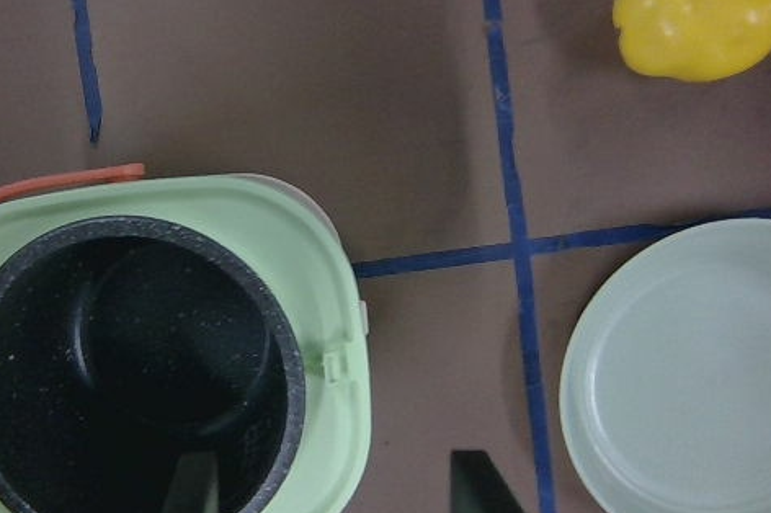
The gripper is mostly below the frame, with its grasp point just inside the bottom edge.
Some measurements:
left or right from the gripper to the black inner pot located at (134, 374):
Left.
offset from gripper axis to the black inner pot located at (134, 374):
9 centimetres to the left, 6 centimetres down.
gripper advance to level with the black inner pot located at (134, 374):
26 centimetres.
